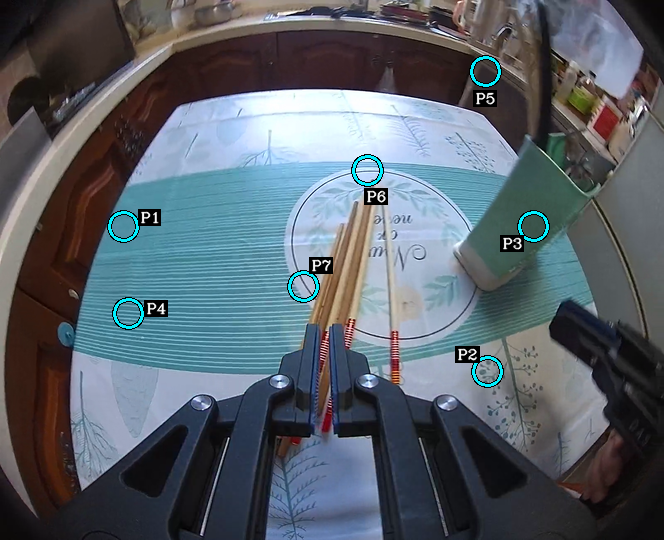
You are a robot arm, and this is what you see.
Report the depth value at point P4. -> 19 cm
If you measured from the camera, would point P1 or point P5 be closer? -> point P1
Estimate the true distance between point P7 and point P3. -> 20 cm
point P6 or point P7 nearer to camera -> point P7
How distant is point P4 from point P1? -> 12 cm
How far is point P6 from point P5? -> 83 cm
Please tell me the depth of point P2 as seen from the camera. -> 18 cm
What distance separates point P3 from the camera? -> 15 cm
